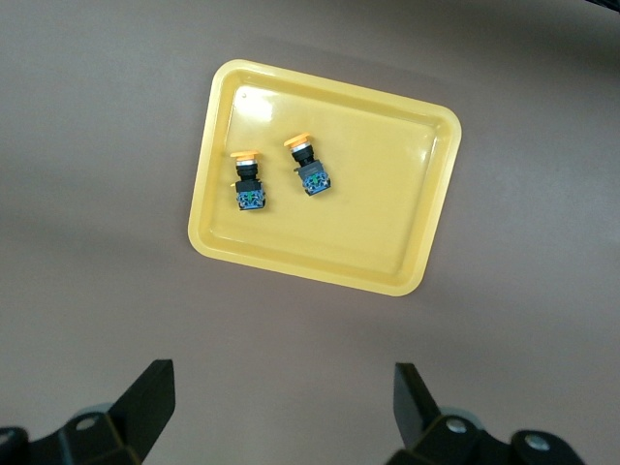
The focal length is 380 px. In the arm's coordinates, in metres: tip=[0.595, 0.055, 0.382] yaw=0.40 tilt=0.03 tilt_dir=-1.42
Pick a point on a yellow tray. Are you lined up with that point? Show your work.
Yellow tray: pixel (386, 147)
Spot straight below the gripper: (304, 237)
Error right in the picture ≈ 0.116 m
Error up in the picture ≈ 0.127 m
Picture right, in the arm's axes = (cos(yaw), sin(yaw)) = (cos(0.40), sin(0.40)) = (0.921, 0.389)
Picture up, in the arm's axes = (-sin(yaw), cos(yaw)) = (-0.389, 0.921)
Move = error right · picture right + error up · picture up = 0.116 · (0.921, 0.389) + 0.127 · (-0.389, 0.921) = (0.057, 0.162) m
New position = tip + move = (0.595, 0.055) + (0.057, 0.162) = (0.652, 0.217) m
Distance to move = √(0.057² + 0.162²) = 0.172 m
Lined up (within 0.02 m)? 0.172 ≥ 0.02, so no
